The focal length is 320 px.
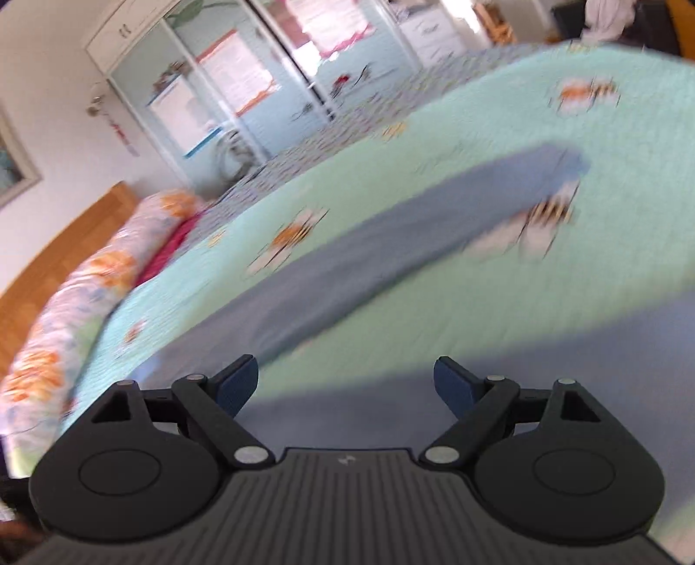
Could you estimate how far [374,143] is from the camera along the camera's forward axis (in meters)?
0.636

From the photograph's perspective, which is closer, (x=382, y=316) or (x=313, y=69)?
(x=382, y=316)

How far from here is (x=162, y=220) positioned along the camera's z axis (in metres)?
1.300

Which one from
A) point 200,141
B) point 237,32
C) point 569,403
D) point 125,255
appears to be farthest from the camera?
point 200,141

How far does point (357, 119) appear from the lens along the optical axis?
3.092 feet

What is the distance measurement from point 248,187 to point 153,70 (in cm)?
191.9

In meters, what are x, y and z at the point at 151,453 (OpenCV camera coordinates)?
(-0.040, 0.034, 0.050)

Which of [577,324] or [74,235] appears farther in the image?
[74,235]

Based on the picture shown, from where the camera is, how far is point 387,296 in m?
0.277

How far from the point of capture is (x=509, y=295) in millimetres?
205

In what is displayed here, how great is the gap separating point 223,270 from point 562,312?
551 mm

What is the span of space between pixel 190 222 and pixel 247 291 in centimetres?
115.7

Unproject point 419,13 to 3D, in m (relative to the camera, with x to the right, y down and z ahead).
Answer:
(0.485, -1.884, 1.625)

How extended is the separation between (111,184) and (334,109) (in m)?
1.659

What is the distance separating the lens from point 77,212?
1.352m

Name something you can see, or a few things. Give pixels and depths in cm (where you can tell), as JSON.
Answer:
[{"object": "floral bolster pillow", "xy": [87, 283], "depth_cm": 86.9}, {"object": "wooden headboard", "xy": [52, 257]}, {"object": "garment", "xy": [391, 244], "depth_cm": 32.8}]

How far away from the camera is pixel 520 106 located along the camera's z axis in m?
0.413

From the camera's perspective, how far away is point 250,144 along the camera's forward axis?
228.2cm
